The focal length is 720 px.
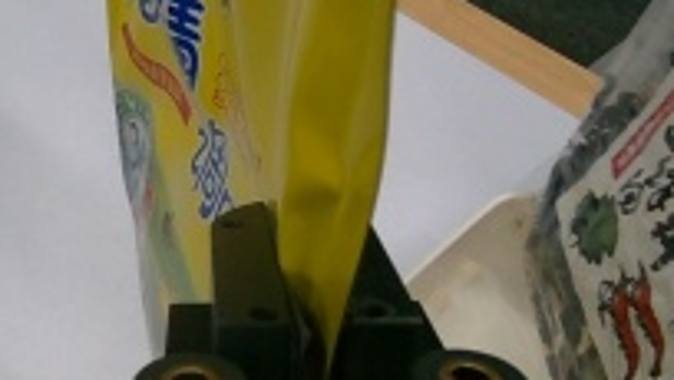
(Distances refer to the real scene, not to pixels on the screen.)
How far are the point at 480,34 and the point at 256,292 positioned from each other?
0.51 metres

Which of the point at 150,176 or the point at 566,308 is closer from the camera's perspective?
the point at 150,176

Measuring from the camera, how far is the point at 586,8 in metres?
1.81

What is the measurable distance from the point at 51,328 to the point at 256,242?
0.29 metres

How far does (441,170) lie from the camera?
1.492 feet

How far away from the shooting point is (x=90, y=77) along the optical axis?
45.9 centimetres

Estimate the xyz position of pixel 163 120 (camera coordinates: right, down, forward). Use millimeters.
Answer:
(-40, -16, 161)

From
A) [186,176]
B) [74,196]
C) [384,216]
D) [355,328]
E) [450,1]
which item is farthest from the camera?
[450,1]

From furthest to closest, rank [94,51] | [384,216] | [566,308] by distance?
[94,51]
[384,216]
[566,308]

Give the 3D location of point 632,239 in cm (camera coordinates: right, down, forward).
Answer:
(10.3, 1.8, 27.4)

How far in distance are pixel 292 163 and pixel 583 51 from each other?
68.55 inches

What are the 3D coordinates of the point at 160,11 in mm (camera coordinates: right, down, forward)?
(-36, -37, 144)

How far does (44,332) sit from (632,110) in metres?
0.28

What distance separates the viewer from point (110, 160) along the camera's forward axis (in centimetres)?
41.8

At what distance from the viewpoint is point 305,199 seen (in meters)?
0.08

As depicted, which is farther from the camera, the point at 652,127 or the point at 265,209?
the point at 652,127

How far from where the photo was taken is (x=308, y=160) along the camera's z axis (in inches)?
2.88

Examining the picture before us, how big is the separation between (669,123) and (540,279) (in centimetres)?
9.2

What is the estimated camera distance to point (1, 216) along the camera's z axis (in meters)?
0.38

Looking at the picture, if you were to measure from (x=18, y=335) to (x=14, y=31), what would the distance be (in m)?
0.24

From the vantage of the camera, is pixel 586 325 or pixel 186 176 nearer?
pixel 186 176

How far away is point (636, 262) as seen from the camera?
0.890ft

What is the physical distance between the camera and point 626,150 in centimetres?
29.5
